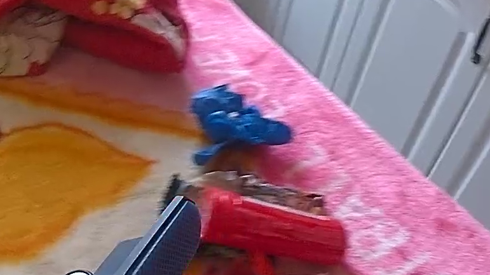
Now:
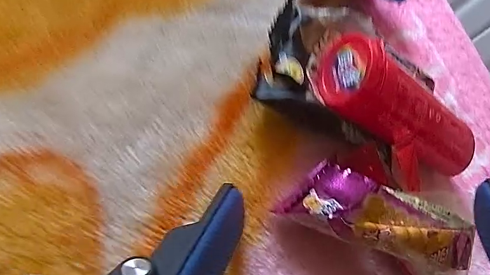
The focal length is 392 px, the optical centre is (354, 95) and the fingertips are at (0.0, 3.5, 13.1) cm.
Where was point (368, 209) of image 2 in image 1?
out of view
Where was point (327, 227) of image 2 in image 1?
out of view
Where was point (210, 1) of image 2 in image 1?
[134, 191]
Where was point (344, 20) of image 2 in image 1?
[212, 179]
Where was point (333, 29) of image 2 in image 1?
[204, 189]
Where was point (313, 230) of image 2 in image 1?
out of view
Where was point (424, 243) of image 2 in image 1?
out of view
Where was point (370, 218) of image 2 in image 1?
out of view
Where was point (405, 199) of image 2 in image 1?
out of view
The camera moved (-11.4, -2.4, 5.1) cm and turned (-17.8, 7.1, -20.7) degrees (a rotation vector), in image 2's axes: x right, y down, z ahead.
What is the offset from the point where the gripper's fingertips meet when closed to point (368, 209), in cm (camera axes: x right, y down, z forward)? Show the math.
Same point in image 1: out of view, so can't triangulate
Estimated depth ≈ 12.5 cm
Right of the camera ≈ 0.5 cm
Down from the camera ≈ 3.8 cm
From the fingertips = (right, down, depth) - fingertips = (0.5, 3.8, 12.5) - (0.0, 3.5, 13.1) = (0.5, 0.3, -0.6) cm
Between the fingers? yes
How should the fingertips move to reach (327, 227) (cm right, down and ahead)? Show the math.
Same point in image 1: out of view, so can't triangulate
Estimated depth ≈ 12.7 cm
Right of the camera ≈ -0.9 cm
Down from the camera ≈ 4.5 cm
From the fingertips = (right, down, depth) - fingertips = (-0.9, 4.5, 12.7) - (0.0, 3.5, 13.1) = (-0.9, 1.0, -0.4) cm
Between the fingers? yes
